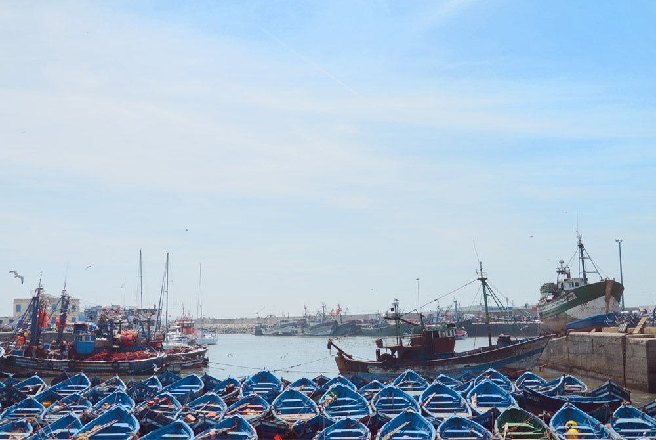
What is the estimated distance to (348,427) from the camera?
19859mm

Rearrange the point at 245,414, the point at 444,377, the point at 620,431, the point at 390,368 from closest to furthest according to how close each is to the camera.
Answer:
the point at 620,431, the point at 245,414, the point at 444,377, the point at 390,368

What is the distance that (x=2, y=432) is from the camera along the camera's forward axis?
2045 cm

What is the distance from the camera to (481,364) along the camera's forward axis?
37.5 metres

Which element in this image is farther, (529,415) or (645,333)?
(645,333)

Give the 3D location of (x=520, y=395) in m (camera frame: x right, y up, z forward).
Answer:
(8.93, -8.14, 25.12)

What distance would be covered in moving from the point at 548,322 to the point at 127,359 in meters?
45.3

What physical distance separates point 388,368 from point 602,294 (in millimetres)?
27885

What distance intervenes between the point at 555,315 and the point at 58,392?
50.2 m

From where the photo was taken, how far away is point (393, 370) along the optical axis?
39.8 m

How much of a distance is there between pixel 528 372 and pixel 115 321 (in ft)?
153

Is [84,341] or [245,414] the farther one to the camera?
[84,341]

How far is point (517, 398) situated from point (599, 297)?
35.1 metres

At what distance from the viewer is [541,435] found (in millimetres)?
18984

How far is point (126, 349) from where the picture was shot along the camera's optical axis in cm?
5334

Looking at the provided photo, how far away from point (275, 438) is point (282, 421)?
0.76 m

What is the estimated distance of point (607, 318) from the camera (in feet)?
158

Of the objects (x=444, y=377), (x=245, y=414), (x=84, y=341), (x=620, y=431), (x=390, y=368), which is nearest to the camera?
(x=620, y=431)

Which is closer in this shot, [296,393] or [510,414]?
[510,414]

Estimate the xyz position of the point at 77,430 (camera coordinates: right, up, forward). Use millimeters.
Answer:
(-9478, -7963, 20516)

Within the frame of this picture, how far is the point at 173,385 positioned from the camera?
3017 centimetres

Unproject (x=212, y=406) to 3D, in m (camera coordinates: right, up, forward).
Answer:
(-5.12, -8.31, 24.11)

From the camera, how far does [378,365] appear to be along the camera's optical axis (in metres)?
40.4
